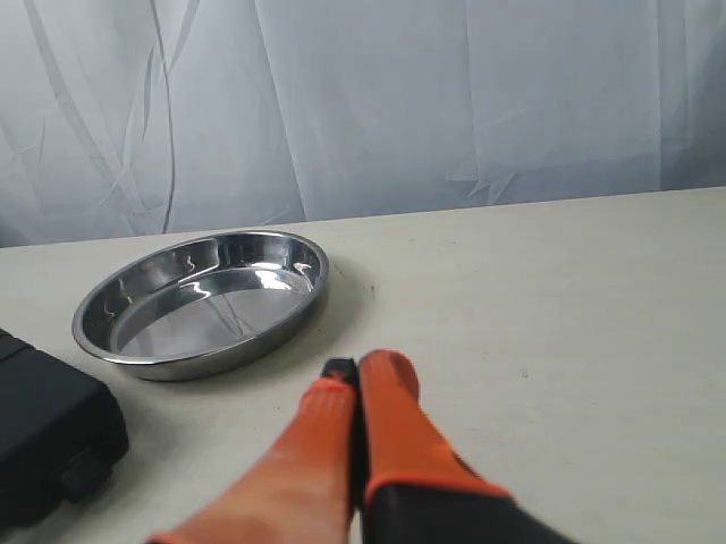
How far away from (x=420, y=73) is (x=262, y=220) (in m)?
0.302

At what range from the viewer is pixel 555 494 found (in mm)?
325

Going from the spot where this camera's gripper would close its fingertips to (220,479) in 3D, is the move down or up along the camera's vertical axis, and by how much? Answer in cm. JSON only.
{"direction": "down", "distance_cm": 12.0}

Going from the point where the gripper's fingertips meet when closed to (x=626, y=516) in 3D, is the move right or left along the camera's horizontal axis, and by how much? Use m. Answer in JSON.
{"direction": "right", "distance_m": 0.145}

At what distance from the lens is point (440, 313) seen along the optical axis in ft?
1.641

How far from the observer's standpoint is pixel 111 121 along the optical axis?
2.525ft

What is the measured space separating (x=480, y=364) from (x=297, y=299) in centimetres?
19.6

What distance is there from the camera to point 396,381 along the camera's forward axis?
103mm

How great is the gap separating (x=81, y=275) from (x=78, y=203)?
0.205 meters

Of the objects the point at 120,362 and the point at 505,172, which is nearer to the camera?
the point at 120,362

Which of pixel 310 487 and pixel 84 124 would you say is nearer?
pixel 310 487

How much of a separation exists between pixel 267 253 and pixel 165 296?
11.5 centimetres

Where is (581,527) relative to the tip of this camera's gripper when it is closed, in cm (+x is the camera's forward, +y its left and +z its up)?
(18.5, -11.9, -11.9)

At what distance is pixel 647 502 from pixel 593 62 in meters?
0.507

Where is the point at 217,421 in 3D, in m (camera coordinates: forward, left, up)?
(0.416, 0.107, -0.128)

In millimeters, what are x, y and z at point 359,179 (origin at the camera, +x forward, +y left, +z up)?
(758, 3, 93)

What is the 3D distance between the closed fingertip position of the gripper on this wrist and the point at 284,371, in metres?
0.351

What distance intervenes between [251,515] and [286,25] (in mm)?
687

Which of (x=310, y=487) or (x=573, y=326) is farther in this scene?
(x=573, y=326)

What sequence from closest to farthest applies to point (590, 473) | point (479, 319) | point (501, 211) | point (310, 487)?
point (310, 487), point (590, 473), point (479, 319), point (501, 211)

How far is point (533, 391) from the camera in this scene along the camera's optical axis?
39.9 cm

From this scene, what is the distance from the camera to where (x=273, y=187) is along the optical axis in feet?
2.564

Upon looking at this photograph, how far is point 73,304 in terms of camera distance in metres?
0.620

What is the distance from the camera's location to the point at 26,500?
13.54 inches

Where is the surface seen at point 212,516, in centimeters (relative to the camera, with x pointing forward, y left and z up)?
(6.4, 1.7, -3.0)

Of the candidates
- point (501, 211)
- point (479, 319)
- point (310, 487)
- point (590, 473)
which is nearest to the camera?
point (310, 487)

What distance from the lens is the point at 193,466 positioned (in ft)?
1.252
